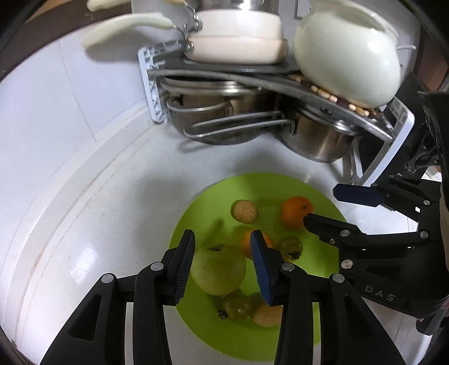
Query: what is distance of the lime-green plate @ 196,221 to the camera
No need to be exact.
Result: about 19 centimetres
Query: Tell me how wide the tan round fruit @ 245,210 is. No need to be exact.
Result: about 3 centimetres
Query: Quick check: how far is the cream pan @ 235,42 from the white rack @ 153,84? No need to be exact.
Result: about 16 centimetres
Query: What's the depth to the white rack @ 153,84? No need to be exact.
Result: about 24 centimetres
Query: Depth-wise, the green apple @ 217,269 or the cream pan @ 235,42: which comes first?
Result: the green apple
